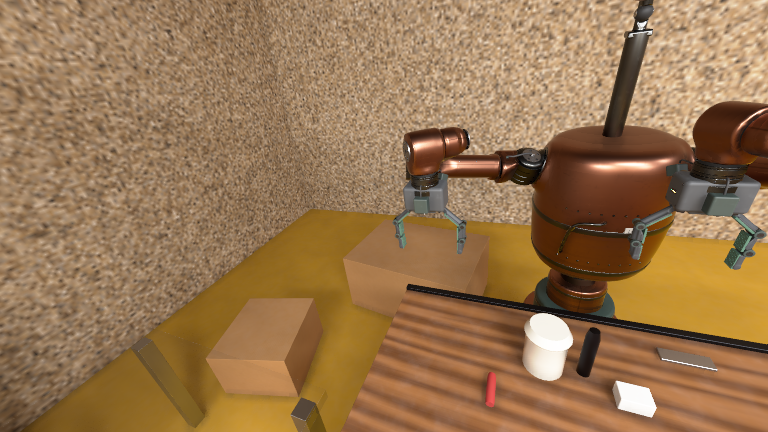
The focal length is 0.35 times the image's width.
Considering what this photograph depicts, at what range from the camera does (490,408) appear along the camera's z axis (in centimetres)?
64.9

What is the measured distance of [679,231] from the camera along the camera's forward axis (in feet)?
7.965

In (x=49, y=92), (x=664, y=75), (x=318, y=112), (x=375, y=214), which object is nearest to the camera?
(x=49, y=92)

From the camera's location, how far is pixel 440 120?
2734 mm

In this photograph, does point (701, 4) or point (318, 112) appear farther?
point (318, 112)

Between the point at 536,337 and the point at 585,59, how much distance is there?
7.752ft

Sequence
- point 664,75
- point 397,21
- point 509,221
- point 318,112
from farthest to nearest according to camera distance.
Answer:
1. point 318,112
2. point 509,221
3. point 397,21
4. point 664,75

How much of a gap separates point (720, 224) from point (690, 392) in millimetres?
2628

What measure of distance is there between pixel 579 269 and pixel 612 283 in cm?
144.7

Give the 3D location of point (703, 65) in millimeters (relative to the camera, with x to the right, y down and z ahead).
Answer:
(2131, -1004, 1937)

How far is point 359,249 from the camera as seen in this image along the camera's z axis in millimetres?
2085

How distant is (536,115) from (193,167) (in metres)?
2.884

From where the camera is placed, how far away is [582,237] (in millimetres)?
940

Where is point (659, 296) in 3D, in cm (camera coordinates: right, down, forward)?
(182.0, 53.2, 191.8)

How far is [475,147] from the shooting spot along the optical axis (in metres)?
2.729

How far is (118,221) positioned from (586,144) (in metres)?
2.657

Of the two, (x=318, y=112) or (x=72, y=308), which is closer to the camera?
(x=72, y=308)

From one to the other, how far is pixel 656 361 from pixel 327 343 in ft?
5.426

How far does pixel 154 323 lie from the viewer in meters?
2.213

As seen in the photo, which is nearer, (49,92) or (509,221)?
(49,92)

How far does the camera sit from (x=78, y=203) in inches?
69.74

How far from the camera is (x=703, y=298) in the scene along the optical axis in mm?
1862

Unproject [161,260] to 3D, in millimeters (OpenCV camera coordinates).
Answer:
(-1707, 341, 2227)
